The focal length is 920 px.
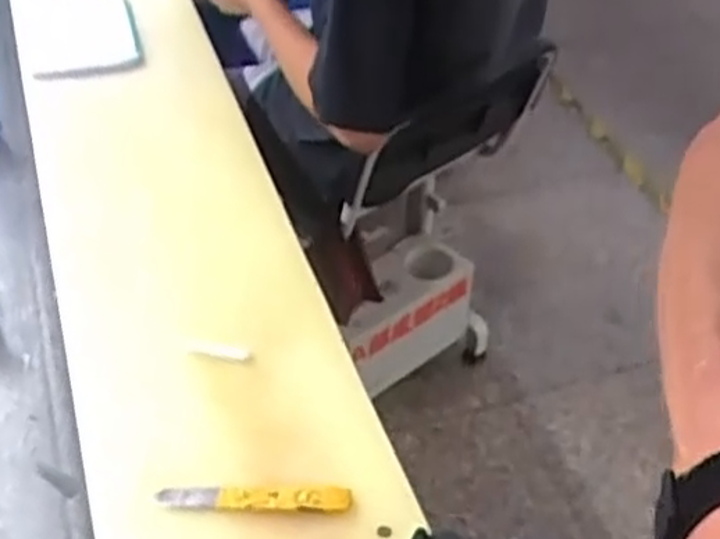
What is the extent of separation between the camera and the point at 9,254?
3.683 feet

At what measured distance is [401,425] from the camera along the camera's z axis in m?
1.814

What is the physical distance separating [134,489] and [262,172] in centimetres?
43.9

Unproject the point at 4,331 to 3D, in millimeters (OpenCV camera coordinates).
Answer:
(-408, 71, 1051)

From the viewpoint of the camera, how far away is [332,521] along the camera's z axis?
30.54 inches

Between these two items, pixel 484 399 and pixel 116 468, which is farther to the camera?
pixel 484 399

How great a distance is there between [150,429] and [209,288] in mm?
175

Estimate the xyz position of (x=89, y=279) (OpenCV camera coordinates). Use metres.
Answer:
(-0.296, 0.012, 1.007)

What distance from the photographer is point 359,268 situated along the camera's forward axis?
1.512 meters

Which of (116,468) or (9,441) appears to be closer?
(116,468)

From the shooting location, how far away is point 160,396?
88.7cm

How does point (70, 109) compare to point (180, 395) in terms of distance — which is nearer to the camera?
point (180, 395)

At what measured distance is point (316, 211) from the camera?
1411 mm

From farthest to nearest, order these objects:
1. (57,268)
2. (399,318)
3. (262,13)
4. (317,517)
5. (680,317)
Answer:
(399,318), (262,13), (57,268), (317,517), (680,317)

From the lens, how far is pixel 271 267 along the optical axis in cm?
98.6

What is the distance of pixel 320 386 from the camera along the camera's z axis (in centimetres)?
89.7

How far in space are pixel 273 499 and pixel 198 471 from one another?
0.089 meters

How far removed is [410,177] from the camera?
5.017 feet

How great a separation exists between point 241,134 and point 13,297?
1.103 feet

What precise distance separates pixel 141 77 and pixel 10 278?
402 mm

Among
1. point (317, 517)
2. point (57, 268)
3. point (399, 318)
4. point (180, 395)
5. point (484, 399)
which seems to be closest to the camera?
point (317, 517)

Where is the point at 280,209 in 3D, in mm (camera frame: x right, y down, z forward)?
(-92, -69, 1060)

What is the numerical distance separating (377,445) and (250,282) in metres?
0.233
